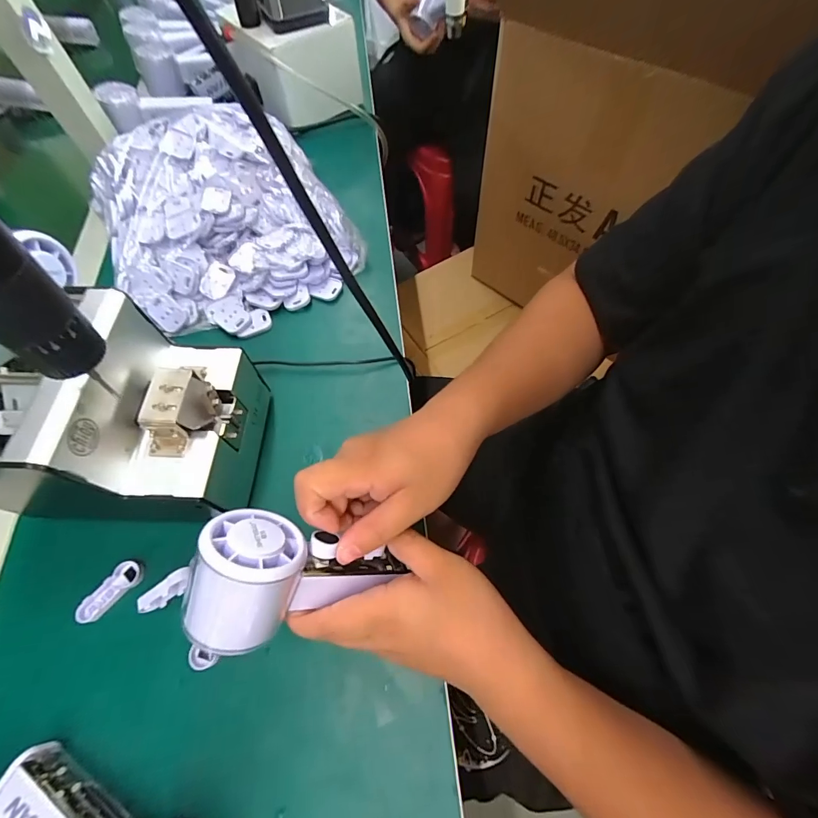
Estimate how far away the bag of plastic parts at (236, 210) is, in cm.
45.4
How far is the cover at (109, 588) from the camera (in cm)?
31.4
